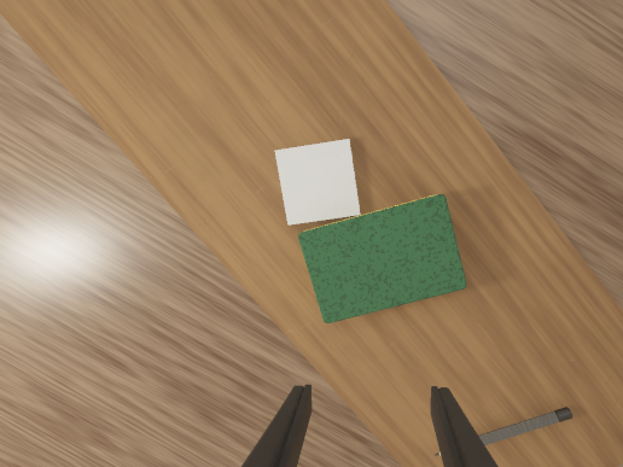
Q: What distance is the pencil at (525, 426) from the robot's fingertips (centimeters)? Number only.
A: 27.3
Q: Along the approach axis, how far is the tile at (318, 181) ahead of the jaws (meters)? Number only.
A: 0.207
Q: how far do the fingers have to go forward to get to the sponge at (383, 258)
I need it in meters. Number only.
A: 0.186
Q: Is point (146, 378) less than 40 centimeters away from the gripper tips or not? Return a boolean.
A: True
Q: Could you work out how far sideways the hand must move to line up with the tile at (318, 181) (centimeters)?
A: left by 4.2
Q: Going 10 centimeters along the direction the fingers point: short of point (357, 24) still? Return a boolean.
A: True
